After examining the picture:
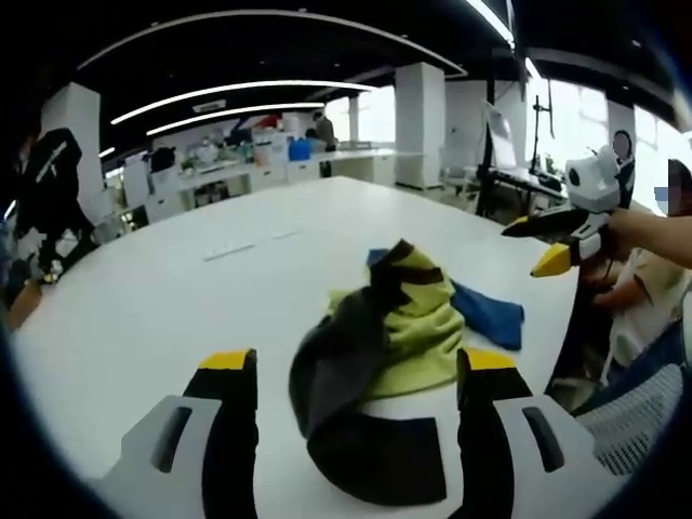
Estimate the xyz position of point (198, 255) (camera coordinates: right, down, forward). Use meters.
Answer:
(-0.382, 0.001, 0.467)

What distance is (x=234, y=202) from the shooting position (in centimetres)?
88.0

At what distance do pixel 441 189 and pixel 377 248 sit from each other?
12.741 feet

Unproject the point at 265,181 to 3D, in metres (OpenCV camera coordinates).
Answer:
(-0.932, -0.772, 2.181)

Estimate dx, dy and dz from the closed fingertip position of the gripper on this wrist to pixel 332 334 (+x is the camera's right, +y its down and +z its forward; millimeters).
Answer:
(-22, 38, 120)

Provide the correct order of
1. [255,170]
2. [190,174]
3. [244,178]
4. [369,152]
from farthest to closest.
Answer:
[190,174] → [369,152] → [244,178] → [255,170]

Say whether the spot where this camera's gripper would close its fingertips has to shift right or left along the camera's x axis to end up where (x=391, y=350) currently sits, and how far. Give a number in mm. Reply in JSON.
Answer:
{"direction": "right", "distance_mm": 43}

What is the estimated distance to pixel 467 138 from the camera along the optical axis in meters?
3.828

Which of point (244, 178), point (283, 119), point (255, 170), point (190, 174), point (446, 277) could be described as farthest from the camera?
point (283, 119)

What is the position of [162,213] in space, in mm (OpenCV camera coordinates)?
(-1863, -403, 1616)

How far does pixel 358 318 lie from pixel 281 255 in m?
0.262

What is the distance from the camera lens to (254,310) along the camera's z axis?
308 millimetres

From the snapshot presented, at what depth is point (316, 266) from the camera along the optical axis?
0.416 metres

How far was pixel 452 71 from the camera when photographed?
329.7cm

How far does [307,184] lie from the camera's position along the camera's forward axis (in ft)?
3.562

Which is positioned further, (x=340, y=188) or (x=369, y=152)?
(x=369, y=152)

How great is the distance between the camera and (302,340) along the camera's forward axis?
0.861 ft

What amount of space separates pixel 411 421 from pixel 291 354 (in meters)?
0.152

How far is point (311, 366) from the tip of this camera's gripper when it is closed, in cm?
11.5

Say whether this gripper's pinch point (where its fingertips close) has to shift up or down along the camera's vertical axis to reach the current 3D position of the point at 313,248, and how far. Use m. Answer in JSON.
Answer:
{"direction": "up", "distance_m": 0.065}

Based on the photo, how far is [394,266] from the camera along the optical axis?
27.2 centimetres

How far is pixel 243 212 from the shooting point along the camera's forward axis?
74.2cm

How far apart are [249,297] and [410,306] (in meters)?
0.245

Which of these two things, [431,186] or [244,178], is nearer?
[244,178]

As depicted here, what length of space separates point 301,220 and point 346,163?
300.1 cm

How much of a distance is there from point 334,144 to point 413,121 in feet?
5.124
